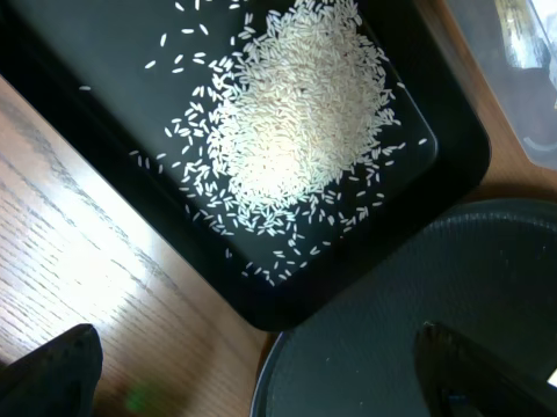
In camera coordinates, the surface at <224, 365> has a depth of 29.9cm.
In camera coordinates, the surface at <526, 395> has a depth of 6.1cm.
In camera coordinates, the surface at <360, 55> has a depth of 24.5cm.
